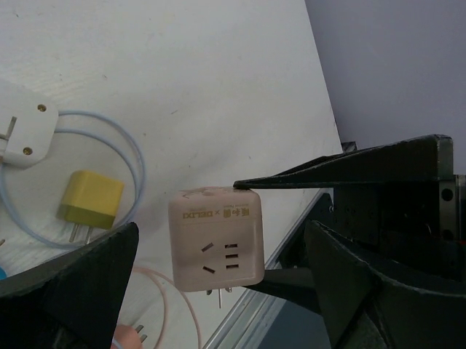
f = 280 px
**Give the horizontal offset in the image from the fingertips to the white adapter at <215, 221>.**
left: 0.5 centimetres

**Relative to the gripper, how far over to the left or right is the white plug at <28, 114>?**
left: 14.9 centimetres

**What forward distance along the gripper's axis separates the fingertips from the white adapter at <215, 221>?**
1.2 centimetres

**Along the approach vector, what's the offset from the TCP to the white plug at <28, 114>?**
9.6 centimetres

